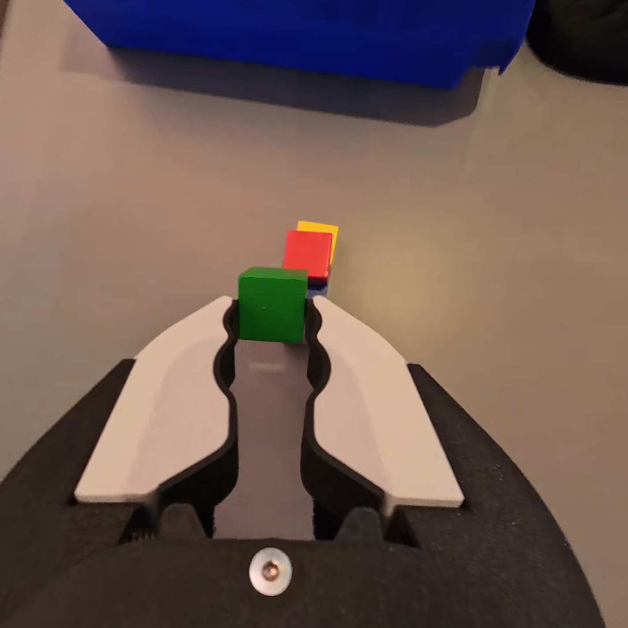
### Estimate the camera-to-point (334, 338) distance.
10.5 cm.

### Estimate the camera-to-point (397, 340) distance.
24.2 cm.

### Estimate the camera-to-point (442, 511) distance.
6.3 cm.

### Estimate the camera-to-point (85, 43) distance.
26.5 cm.

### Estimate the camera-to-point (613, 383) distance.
23.5 cm.

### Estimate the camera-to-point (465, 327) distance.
24.1 cm.

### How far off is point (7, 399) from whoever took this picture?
Its depth is about 24.6 cm.

